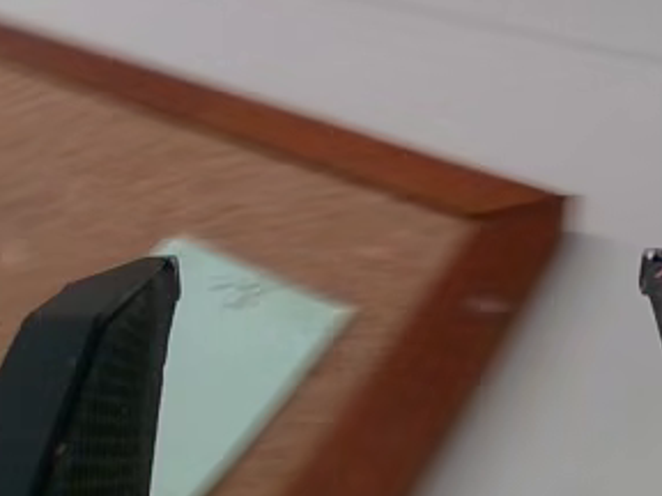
Tell me if pixel (497, 389) is beyond 10 centimetres from the camera. Yes.
Given 34 centimetres, is pixel (506, 200) nearer the camera than that? Yes.
which of pixel (295, 122) and pixel (502, 368) does the camera see from farther away Pixel (295, 122).
Can you tell if pixel (355, 228) is more than 10 centimetres away from the camera? Yes.
Pixel (194, 244) — depth? About 22.1 centimetres.
Checking: how far is pixel (364, 428) from my camera right now? About 17.7 centimetres.
